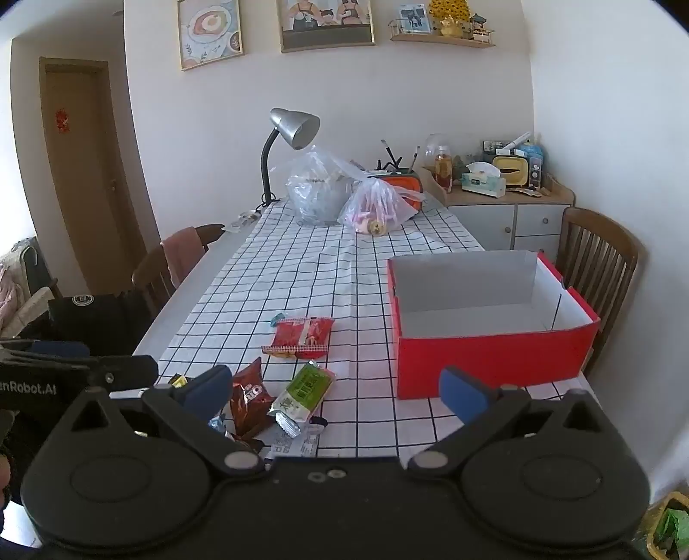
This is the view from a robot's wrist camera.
range to the point at column 90, row 192: 1.887 metres
the point at column 123, row 215 depth (from camera): 2.346 metres
foreground pick, the point at column 164, row 251 vs the point at column 219, row 265: the point at column 219, row 265
distance from the point at column 219, row 265 to the point at column 368, row 62: 1.001 metres
depth of the point at column 481, row 236: 1.105 metres
the point at column 368, row 62 camera distance: 1.064 metres
line length the point at column 481, row 236 to the point at column 159, row 70: 1.544 metres
dist the point at column 90, row 192 to the point at column 164, row 251: 1.763 metres
